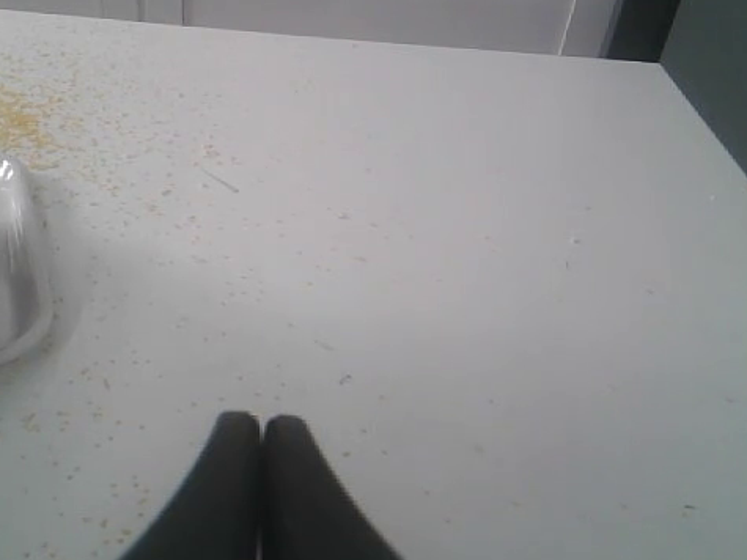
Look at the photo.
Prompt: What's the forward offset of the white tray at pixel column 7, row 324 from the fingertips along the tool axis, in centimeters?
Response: roughly 24.1 cm

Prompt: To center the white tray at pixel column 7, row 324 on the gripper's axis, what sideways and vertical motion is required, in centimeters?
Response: 12.0 cm to the left, 8.8 cm down

